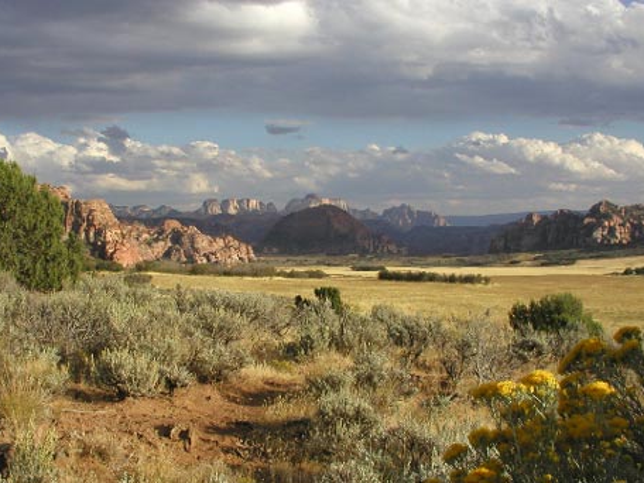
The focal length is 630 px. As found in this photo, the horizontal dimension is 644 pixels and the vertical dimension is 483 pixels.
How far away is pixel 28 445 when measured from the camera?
17.9 feet

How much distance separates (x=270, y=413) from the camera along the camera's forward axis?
847 cm

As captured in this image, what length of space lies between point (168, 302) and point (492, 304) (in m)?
44.8

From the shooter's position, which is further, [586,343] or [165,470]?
[165,470]

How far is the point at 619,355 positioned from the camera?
4621 mm

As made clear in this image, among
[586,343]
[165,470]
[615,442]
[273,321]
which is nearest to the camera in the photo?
[615,442]

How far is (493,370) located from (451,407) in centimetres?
263

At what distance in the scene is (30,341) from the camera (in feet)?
33.5

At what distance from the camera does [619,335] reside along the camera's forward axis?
513 cm

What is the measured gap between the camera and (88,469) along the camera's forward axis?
238 inches

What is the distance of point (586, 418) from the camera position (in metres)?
3.91

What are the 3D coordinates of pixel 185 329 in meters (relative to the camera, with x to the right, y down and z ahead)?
(-2.43, 1.58, 11.08)

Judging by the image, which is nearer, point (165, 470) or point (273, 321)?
point (165, 470)

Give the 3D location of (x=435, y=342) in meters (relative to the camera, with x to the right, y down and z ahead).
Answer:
(2.54, 2.27, 14.28)

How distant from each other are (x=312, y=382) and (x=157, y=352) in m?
2.35

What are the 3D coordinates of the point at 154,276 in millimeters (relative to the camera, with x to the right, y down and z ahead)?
(-20541, 4260, 75941)

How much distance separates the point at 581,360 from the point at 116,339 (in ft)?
24.9

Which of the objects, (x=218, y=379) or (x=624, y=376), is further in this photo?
(x=218, y=379)

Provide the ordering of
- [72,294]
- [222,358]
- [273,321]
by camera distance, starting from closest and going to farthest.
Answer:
1. [222,358]
2. [72,294]
3. [273,321]

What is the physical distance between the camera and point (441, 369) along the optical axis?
12.9 metres

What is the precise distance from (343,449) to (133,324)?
4.81 m

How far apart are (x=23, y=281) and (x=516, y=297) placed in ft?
177

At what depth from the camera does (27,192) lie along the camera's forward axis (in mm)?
26152
